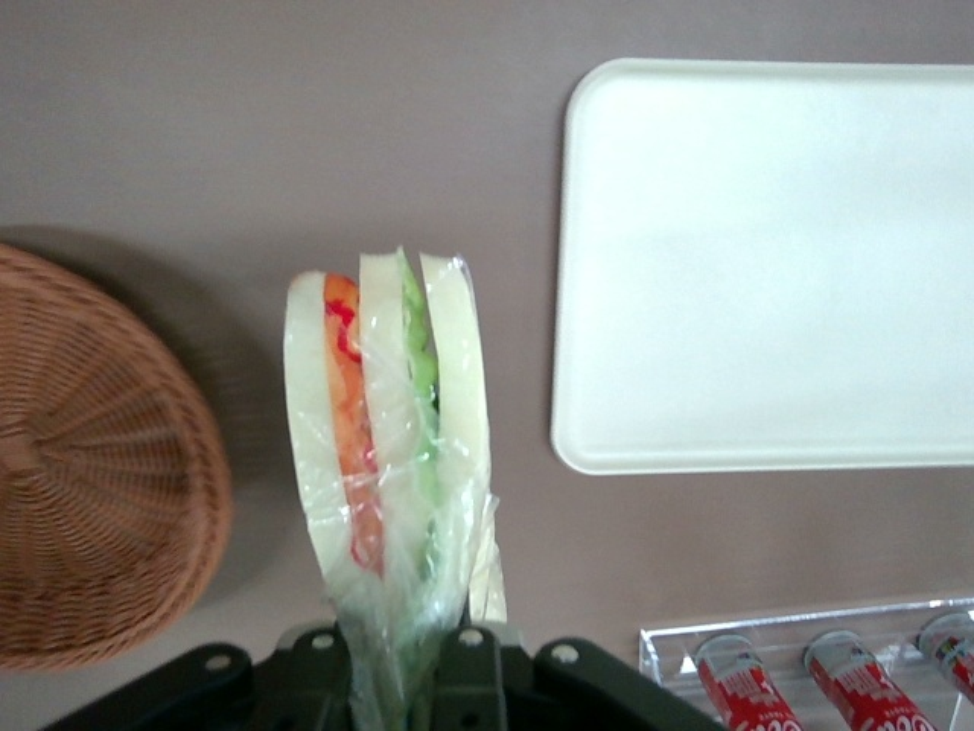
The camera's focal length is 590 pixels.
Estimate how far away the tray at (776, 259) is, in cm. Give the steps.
True span: about 27.6 cm
Opposite edges: (762, 63), (762, 469)
Apparent span = 469 - 63 = 406 px
Depth = focal length * true span / apparent span = 590 * 27.6 / 406 = 40.1 cm
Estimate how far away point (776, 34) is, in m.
0.343
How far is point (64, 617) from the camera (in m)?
0.409
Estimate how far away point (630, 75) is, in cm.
34.5
